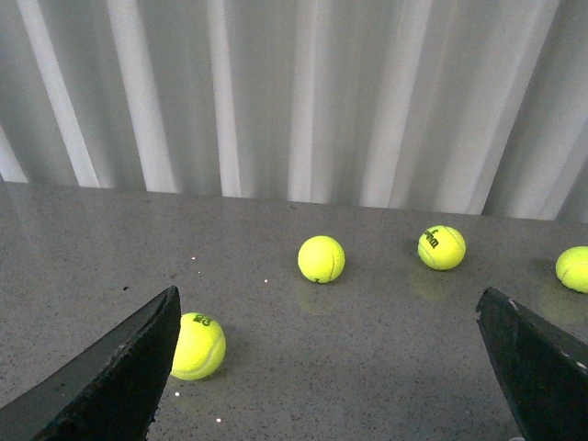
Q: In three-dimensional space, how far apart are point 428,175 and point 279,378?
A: 50.8 centimetres or so.
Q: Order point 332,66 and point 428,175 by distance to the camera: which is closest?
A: It's point 332,66.
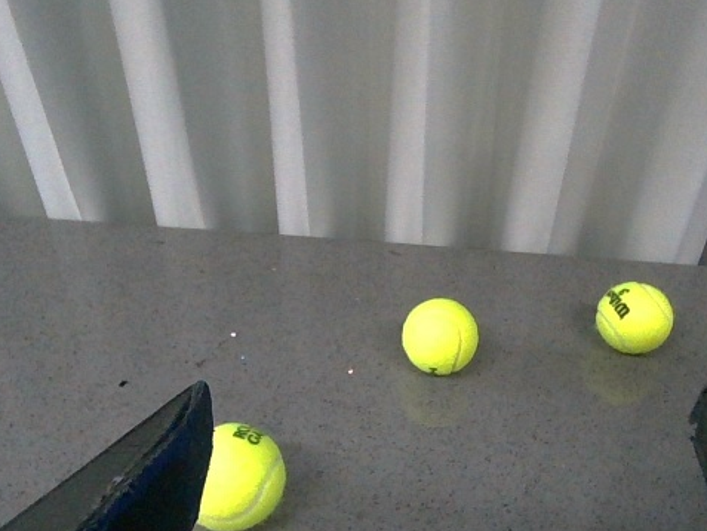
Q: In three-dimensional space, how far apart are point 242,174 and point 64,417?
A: 37.9 centimetres or so.
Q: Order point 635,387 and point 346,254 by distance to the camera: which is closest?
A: It's point 635,387.
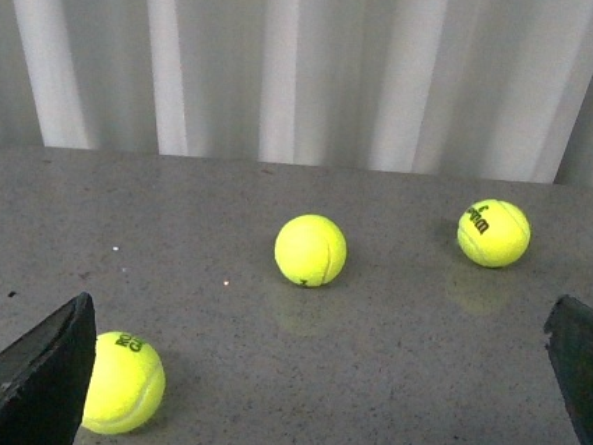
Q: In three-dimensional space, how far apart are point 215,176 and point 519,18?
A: 40.7 centimetres or so.
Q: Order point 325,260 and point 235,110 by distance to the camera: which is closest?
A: It's point 325,260.
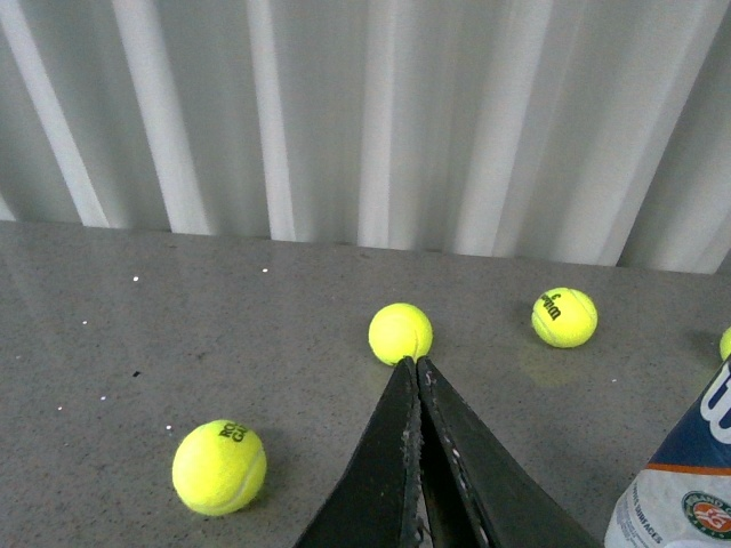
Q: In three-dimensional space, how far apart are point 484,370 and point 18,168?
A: 73.9 centimetres or so.
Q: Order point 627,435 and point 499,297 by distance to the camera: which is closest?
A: It's point 627,435.
